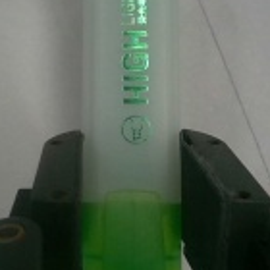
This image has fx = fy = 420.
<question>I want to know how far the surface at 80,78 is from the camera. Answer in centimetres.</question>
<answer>Approximately 14.9 centimetres.</answer>
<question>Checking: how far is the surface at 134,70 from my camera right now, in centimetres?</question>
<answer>The camera is 8.6 centimetres from the surface at 134,70.</answer>
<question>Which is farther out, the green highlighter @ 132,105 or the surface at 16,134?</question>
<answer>Probably the surface at 16,134.</answer>
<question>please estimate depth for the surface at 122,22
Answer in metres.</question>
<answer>0.088 metres or so.</answer>
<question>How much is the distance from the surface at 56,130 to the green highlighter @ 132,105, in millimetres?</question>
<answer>It comes to 64 millimetres.</answer>
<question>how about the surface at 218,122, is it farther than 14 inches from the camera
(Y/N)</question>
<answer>N</answer>
